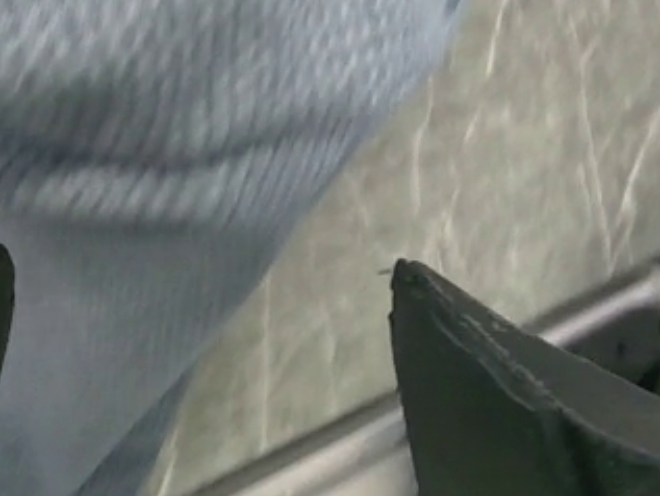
> What distance separates the point at (584, 230) from the camera? Tell me briefly.
Roughly 51.4 cm from the viewpoint.
> Distance of the point at (440, 492) from the lens? Tell me briefly.
Looks like 12.2 cm.
> How far back from the lens is the point at (384, 199)? Tell me briefly.
Roughly 43.3 cm.
